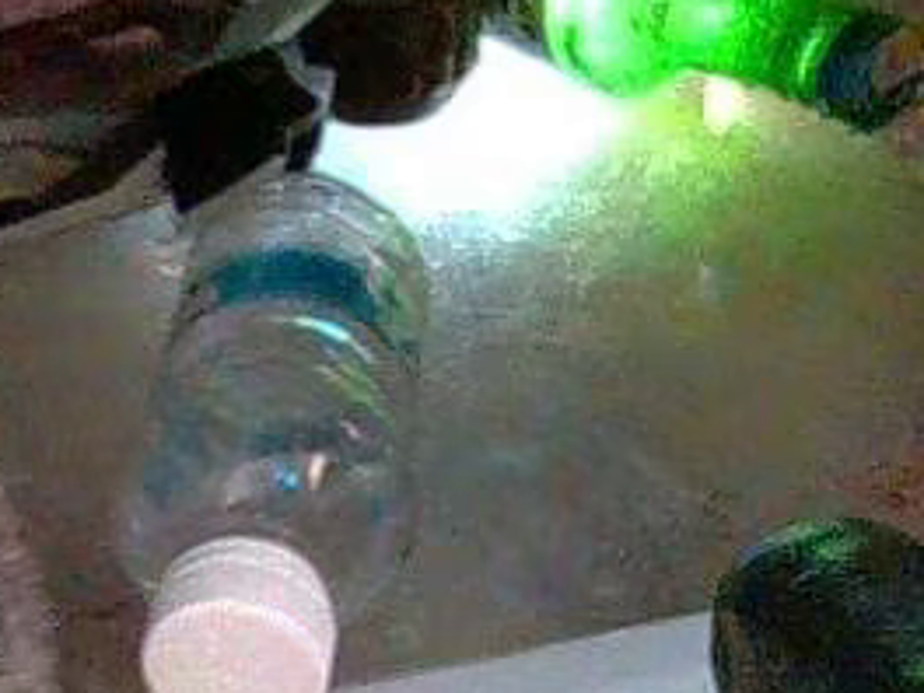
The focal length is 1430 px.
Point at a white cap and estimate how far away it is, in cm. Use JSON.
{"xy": [236, 659], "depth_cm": 25.3}
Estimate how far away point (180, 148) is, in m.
0.402
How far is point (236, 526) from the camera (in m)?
0.278
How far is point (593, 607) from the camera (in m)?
0.360
